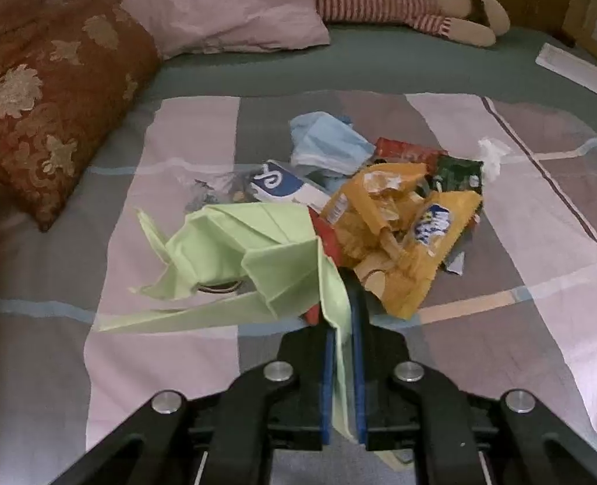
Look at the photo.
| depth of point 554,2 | 1047 millimeters |
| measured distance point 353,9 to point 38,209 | 882 millimeters |
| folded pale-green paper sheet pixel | 245,245 |
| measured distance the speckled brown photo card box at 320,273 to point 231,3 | can't see any speckled brown photo card box |
